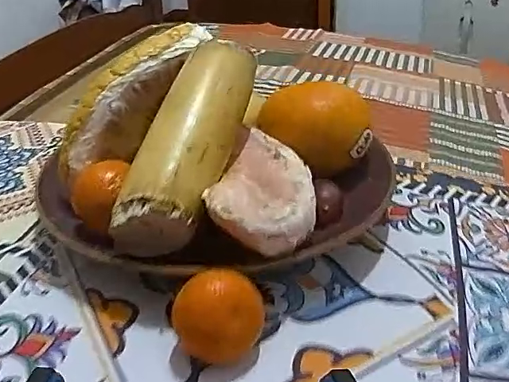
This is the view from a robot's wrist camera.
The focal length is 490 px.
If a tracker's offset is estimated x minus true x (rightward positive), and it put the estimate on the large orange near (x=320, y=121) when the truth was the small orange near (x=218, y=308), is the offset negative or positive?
Positive.
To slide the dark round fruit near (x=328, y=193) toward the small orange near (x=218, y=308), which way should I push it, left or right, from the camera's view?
Left.
